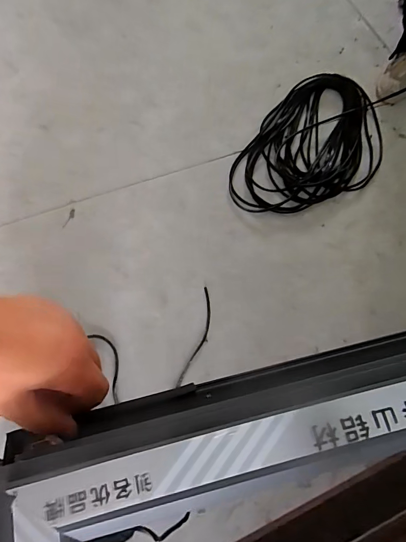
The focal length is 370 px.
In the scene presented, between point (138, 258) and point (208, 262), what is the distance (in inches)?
8.68

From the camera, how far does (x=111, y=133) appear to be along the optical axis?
1.306 m

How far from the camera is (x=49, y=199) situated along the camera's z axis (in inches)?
47.59

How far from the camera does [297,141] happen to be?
1258mm

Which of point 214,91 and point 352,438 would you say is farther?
point 214,91

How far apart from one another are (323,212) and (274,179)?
19.1cm

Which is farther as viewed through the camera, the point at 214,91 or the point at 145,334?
the point at 214,91

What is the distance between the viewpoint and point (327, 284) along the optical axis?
110.3 centimetres

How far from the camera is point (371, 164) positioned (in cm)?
122.5

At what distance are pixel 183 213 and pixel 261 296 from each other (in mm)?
373

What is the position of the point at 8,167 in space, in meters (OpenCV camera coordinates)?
(-0.651, -0.346, 1.230)

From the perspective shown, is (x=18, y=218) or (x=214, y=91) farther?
(x=214, y=91)

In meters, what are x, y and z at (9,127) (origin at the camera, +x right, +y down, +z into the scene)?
(-0.695, -0.516, 1.321)

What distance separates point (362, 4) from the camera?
1.485 metres

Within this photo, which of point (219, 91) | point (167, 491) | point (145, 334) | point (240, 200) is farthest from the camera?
point (219, 91)

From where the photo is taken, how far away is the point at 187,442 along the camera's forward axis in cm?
21.5

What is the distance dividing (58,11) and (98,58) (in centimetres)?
33.9

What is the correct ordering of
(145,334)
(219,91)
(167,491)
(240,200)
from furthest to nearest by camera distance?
(219,91) → (240,200) → (145,334) → (167,491)

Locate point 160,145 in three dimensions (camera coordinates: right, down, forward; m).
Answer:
(-0.151, -0.445, 1.300)

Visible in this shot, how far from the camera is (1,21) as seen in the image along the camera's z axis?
1522mm

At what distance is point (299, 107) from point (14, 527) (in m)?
1.380

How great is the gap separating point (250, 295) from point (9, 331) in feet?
2.966

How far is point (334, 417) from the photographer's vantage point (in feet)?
0.720
